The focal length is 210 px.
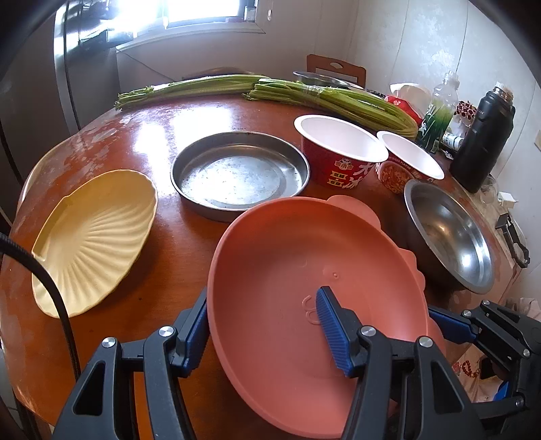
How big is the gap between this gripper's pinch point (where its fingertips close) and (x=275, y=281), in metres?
0.008

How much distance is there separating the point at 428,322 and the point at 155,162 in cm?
31.1

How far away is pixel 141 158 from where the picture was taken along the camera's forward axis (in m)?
0.23

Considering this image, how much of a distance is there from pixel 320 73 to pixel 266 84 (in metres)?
0.86

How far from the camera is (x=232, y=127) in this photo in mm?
294

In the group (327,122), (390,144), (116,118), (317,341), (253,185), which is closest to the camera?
(317,341)

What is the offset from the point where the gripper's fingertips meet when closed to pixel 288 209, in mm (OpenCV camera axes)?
(14, -54, 15)

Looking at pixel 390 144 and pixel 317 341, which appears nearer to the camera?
pixel 317 341

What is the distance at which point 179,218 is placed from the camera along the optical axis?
17.0 centimetres

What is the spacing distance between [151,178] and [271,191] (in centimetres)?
13.6

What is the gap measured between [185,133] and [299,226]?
0.808 ft

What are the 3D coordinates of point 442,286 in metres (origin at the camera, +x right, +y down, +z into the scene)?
(0.157, 0.045, 0.135)

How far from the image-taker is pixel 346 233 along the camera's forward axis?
14.9cm

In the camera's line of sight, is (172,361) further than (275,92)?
No

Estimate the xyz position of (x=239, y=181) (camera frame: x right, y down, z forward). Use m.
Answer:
(-0.029, -0.056, 0.205)

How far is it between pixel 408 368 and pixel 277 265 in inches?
3.99

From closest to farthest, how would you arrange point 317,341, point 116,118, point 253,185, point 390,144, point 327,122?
point 317,341
point 253,185
point 327,122
point 390,144
point 116,118

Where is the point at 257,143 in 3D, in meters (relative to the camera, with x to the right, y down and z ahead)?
(-0.014, -0.115, 0.238)

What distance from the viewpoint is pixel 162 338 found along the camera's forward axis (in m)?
0.07

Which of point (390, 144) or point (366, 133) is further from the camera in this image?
point (390, 144)

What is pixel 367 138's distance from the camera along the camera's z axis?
0.21 meters

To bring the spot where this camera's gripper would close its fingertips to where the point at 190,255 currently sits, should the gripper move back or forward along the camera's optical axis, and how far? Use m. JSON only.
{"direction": "forward", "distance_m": 0.019}

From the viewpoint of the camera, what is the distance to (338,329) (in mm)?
80

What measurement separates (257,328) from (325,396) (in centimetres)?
5.6

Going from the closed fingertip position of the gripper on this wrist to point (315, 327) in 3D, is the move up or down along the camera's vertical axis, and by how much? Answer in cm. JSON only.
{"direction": "down", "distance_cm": 2.2}

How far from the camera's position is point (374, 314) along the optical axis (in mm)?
124

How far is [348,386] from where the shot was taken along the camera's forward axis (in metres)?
0.09
